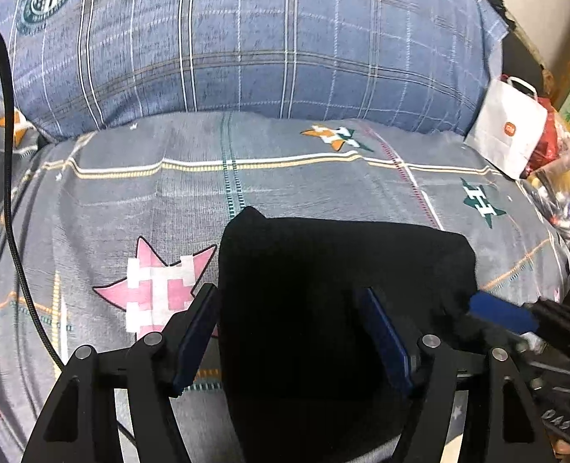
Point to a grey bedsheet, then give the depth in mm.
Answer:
(135, 188), 225 mm

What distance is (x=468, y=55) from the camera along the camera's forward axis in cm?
38.8

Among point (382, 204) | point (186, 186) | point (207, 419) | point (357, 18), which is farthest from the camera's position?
point (357, 18)

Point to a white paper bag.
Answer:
[509, 134]

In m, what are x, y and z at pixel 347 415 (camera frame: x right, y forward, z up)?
(0.034, 0.112, -0.102)

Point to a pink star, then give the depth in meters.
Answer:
[155, 284], 0.175 meters

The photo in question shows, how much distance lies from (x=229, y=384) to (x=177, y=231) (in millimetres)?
137

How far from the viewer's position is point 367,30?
0.326 meters

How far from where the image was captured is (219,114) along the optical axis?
338 millimetres

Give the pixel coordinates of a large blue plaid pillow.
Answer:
(231, 47)

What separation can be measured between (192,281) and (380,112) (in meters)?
0.456

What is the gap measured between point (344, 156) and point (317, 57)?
0.602ft

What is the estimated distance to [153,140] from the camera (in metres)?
0.278

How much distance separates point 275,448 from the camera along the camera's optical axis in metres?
0.098

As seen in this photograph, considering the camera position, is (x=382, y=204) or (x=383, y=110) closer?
(x=382, y=204)

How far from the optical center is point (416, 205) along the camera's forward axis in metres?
0.284

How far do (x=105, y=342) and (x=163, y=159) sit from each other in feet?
0.655

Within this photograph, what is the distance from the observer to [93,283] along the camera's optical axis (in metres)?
0.159

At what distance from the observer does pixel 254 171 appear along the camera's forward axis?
0.875ft

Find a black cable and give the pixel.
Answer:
(8, 132)

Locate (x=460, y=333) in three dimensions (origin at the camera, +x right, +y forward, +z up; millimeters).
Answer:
(103, 116, -61)

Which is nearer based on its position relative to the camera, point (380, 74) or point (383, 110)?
point (380, 74)
